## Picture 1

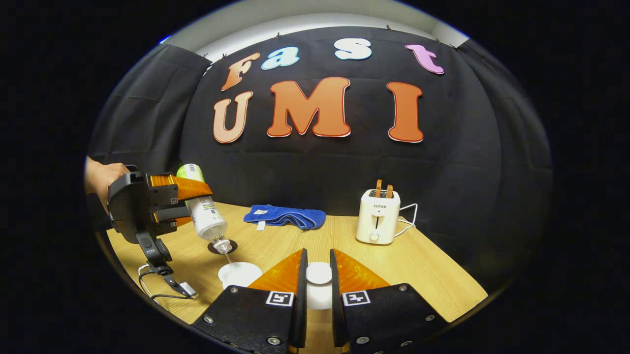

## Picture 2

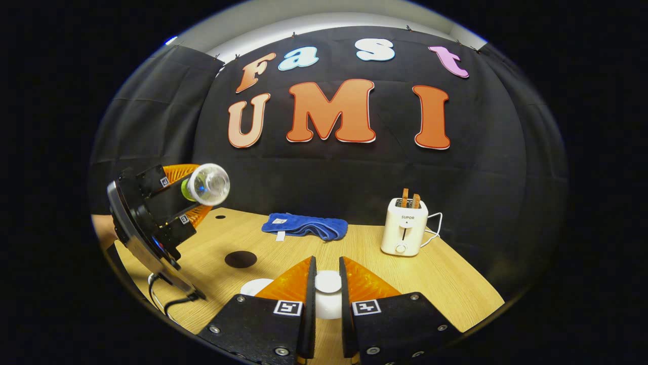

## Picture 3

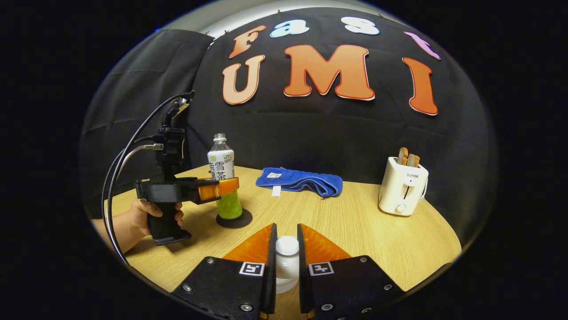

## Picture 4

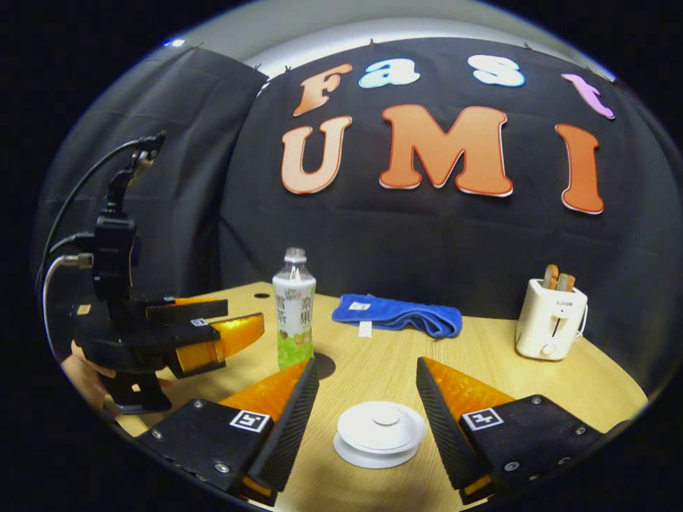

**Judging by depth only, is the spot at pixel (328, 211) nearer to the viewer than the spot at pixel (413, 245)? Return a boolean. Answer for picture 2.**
false

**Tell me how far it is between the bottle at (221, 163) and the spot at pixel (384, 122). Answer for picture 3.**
They're about 541 millimeters apart.

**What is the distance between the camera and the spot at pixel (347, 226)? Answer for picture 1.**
Somewhere near 584 millimeters.

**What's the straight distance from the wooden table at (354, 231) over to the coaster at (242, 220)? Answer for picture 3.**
278 millimeters or so.

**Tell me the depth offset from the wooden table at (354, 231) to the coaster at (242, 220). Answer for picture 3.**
It's 47 millimeters farther away.

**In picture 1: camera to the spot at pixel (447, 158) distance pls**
Approximately 461 millimeters.

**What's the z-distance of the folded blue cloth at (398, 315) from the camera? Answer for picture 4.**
I'd say 520 millimeters.

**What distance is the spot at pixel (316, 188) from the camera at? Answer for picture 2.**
The depth is 673 millimeters.

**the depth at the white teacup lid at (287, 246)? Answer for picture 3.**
The white teacup lid at (287, 246) sits about 109 millimeters away.

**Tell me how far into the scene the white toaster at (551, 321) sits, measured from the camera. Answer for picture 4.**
That's 261 millimeters.

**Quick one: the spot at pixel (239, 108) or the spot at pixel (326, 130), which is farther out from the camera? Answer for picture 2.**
The spot at pixel (239, 108) is more distant.

